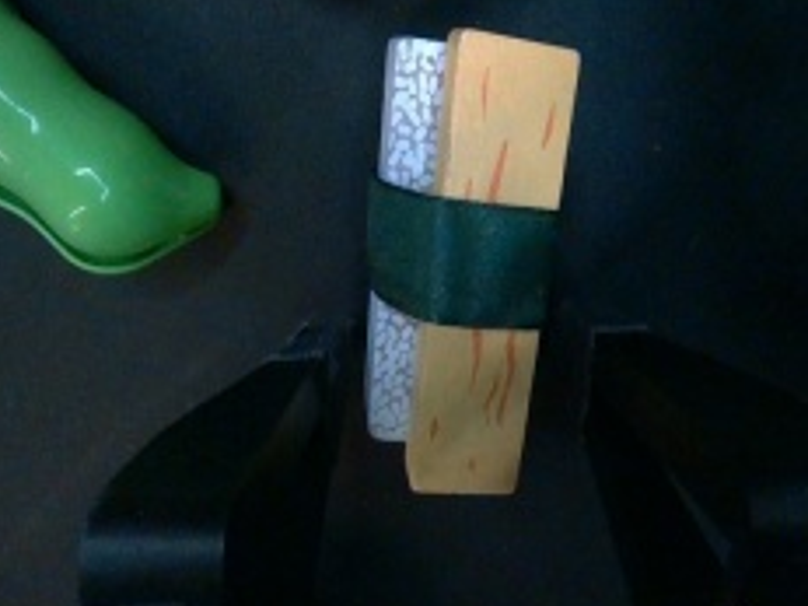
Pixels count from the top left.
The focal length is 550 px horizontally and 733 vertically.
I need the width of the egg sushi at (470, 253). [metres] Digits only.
0.041
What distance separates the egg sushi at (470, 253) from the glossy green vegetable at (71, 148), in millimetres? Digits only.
89
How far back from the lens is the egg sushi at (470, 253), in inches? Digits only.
4.6
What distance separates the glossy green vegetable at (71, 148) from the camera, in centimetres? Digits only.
11.9
